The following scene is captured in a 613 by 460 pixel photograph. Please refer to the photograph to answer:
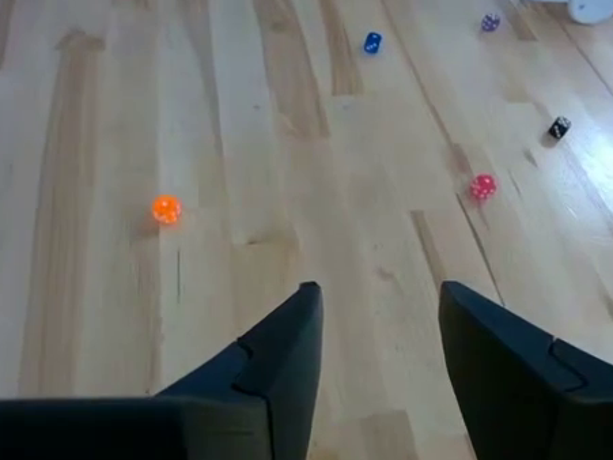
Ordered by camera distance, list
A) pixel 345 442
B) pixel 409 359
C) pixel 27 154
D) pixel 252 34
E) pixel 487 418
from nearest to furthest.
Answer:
pixel 487 418 < pixel 345 442 < pixel 409 359 < pixel 27 154 < pixel 252 34

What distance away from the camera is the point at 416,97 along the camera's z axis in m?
0.401

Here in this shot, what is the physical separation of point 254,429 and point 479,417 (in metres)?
0.048

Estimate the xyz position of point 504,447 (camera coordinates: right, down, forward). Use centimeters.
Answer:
(3.3, 3.6, 7.0)

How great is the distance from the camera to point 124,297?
280 millimetres

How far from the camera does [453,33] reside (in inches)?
18.19

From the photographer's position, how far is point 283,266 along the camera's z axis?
0.298 m

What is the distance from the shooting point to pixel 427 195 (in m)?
0.340

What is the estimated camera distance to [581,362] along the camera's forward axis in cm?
6.2

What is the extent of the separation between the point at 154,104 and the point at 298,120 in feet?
0.379

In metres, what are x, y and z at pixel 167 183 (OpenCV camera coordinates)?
(-0.098, -0.034, 0.328)

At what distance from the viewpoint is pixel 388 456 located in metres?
0.240

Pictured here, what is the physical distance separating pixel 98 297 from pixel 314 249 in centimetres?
13.6

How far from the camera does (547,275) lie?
309mm

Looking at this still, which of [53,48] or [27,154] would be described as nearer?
[27,154]

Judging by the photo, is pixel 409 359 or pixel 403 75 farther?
pixel 403 75

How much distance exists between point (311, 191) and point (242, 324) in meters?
0.113

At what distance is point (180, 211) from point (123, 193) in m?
0.042

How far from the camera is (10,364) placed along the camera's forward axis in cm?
25.5

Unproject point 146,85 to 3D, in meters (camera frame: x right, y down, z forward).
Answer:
(-0.131, -0.120, 0.379)

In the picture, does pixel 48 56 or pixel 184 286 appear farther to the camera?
pixel 48 56

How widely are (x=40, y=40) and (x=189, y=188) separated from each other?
208 millimetres

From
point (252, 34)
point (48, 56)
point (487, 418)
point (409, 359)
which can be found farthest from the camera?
point (252, 34)
